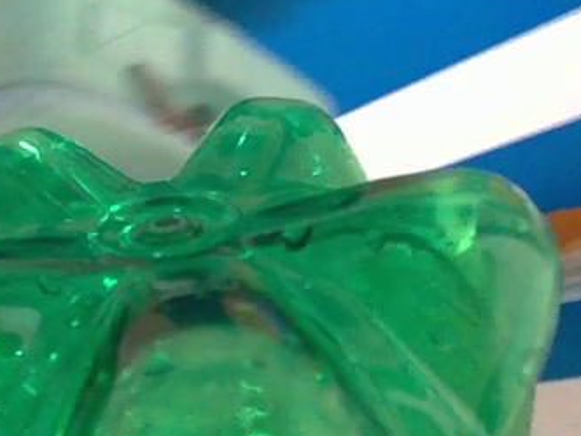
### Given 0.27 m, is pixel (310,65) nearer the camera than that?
Nope.

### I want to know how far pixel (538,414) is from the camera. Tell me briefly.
0.845 m.

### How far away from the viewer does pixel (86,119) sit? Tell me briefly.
It's 0.289 m away.

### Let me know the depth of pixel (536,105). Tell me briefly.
0.642 m from the camera.

